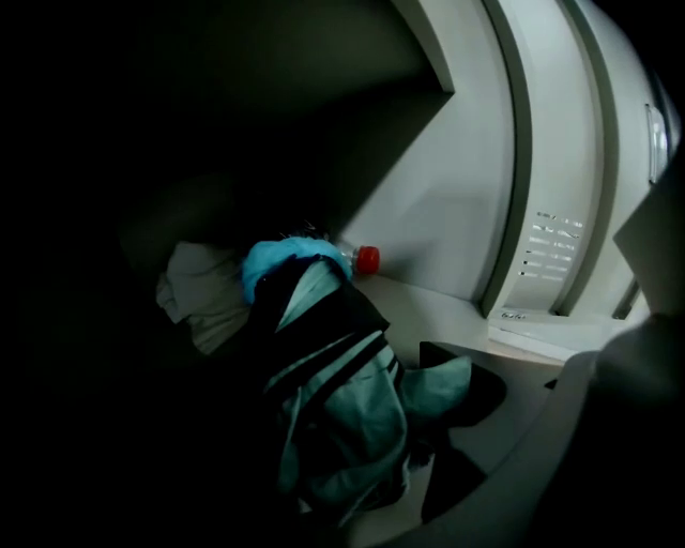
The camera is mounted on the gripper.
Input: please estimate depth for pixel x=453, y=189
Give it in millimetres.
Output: It's roughly 119 millimetres from the lens.
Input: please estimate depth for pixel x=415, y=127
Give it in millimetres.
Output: It's roughly 111 millimetres from the lens.
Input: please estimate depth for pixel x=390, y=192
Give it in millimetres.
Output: It's roughly 151 millimetres from the lens.
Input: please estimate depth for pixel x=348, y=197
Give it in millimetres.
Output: It's roughly 178 millimetres from the lens.
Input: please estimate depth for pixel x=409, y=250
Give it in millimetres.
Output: It's roughly 165 millimetres from the lens.
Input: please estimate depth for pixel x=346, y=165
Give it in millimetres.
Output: It's roughly 163 millimetres from the lens.
